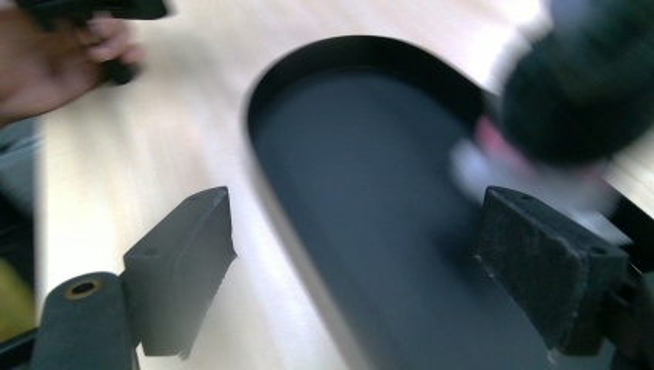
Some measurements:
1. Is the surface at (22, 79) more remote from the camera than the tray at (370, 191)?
Yep
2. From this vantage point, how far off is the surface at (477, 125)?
About 233 mm
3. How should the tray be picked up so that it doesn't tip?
Keep it level, supporting both sides
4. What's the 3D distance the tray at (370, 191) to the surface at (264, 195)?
About 68 mm
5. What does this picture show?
A black tray with a rounded end sits on a pale wooden surface between two dark gripper jaws, with a blurry dark, white and pink object over it and part of a person's hand at the upper left.
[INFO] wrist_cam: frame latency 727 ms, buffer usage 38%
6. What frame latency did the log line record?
The recorded frame latency was 727 ms.
